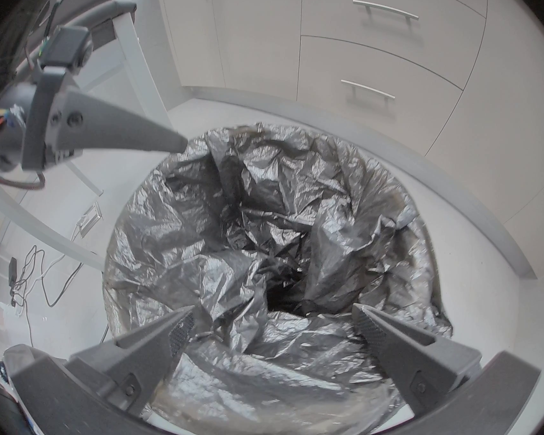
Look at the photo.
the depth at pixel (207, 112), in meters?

0.743 m.

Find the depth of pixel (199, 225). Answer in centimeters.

17.4 cm.

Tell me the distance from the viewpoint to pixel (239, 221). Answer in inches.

8.0 in.

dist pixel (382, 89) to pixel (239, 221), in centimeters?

50.3 cm.

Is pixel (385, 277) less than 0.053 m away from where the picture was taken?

No.

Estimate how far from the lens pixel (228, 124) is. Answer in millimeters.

663 mm.

